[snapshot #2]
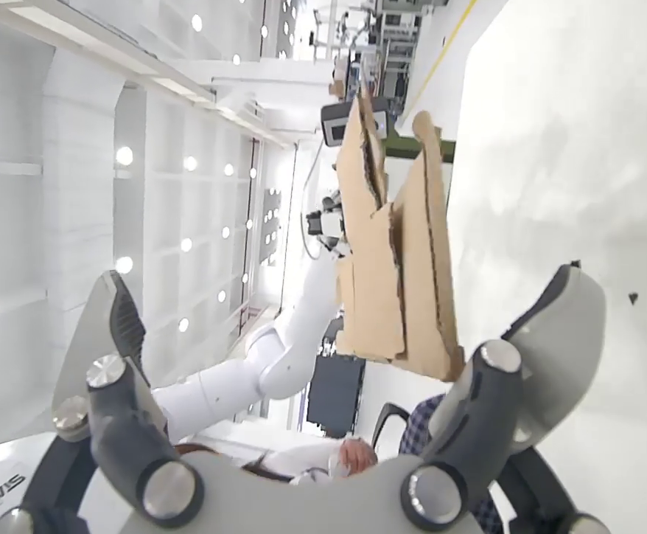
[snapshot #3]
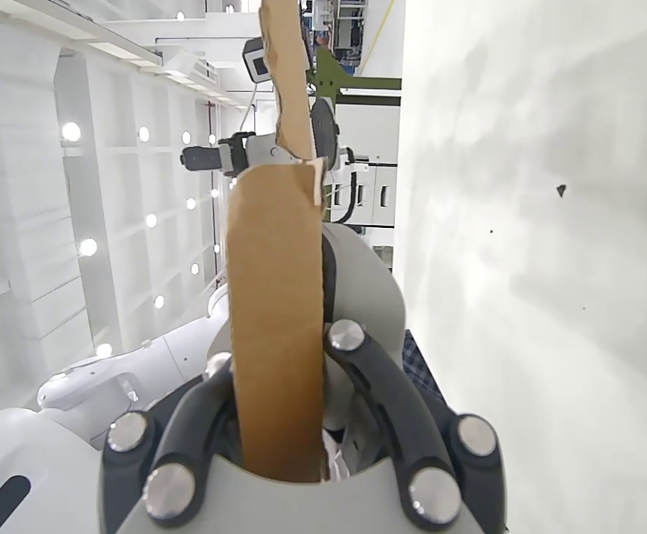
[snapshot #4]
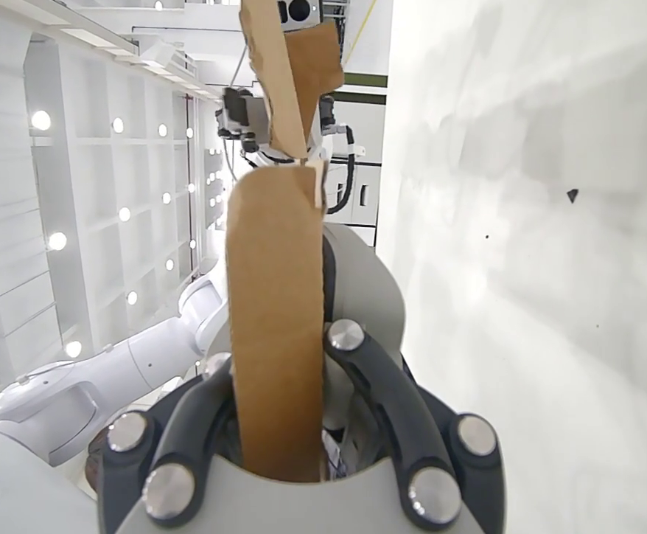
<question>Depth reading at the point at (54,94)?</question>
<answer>Looks like 3.934 metres.</answer>
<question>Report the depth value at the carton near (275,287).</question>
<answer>The depth is 0.080 metres.</answer>
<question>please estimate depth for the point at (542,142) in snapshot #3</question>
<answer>About 0.227 metres.</answer>
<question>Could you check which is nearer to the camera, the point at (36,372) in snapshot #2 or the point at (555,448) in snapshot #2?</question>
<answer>The point at (555,448) in snapshot #2 is closer to the camera.</answer>
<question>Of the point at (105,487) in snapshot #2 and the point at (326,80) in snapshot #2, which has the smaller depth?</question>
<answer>The point at (105,487) in snapshot #2 sits closer.</answer>
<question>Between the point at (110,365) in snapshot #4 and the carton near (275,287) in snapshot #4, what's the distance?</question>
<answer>About 0.544 metres, straight-line.</answer>
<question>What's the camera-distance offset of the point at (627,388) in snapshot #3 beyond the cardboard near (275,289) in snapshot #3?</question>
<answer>by 0.083 metres</answer>
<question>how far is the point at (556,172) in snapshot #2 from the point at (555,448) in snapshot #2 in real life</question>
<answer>Best guess: 0.236 metres.</answer>
